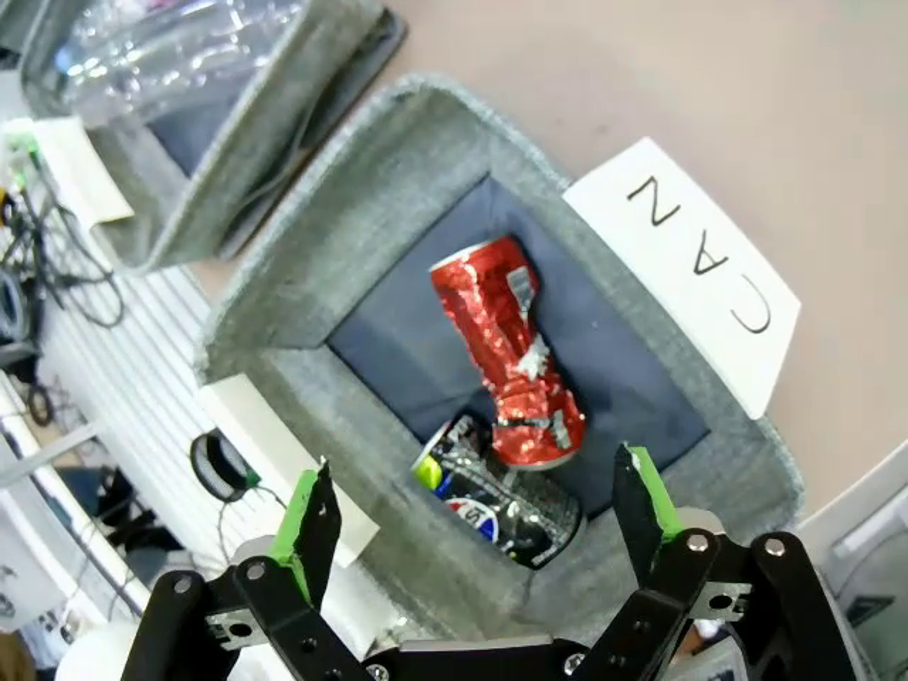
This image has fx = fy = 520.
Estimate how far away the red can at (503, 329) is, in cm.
28.1
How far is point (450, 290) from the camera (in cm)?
26.6
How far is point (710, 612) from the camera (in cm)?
9.2
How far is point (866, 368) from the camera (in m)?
0.259
